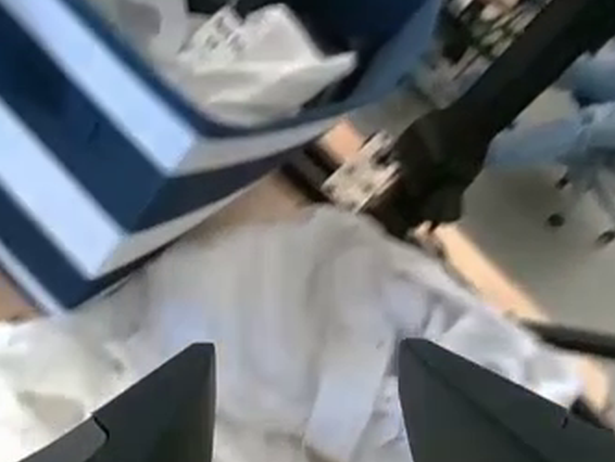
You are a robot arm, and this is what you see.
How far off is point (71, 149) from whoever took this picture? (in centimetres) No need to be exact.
around 32 centimetres
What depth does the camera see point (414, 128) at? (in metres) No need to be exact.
around 0.64 metres
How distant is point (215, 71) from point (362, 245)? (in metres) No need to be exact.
around 0.22 metres
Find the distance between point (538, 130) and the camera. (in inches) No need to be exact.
around 101 inches
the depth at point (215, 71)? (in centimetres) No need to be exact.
around 44 centimetres
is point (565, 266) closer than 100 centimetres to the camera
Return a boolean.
false
